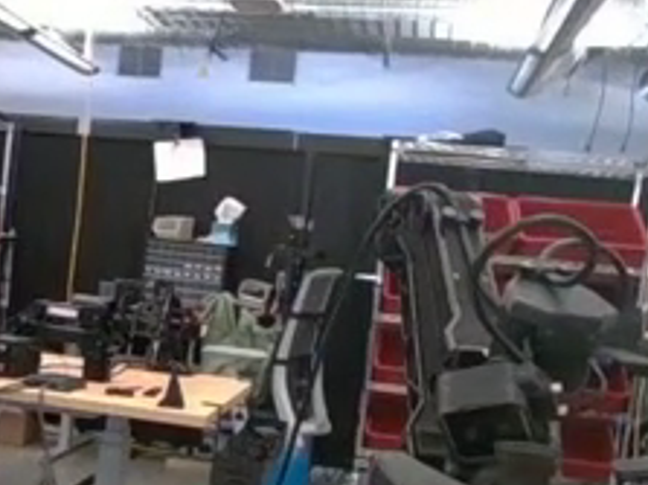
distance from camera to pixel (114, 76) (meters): 4.86
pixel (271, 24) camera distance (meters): 4.86
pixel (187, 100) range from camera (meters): 4.88
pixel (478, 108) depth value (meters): 4.93
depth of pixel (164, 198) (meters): 4.63
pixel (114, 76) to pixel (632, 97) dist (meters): 2.52
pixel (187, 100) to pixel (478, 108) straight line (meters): 1.43
